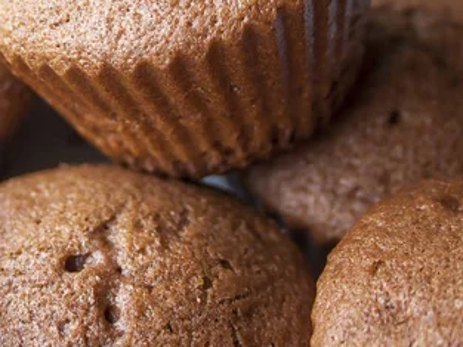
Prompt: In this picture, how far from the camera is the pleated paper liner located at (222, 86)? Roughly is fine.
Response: ~22 centimetres

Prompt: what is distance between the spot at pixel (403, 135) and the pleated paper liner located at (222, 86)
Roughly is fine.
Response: ~4 centimetres

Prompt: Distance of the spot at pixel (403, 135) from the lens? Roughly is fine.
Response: ~25 centimetres

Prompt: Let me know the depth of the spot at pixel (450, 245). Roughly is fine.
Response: ~21 centimetres

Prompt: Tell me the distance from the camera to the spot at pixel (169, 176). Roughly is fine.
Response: ~25 centimetres

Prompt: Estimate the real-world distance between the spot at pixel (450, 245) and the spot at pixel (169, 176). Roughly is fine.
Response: ~6 centimetres

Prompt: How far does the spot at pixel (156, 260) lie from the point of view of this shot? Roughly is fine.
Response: ~22 centimetres

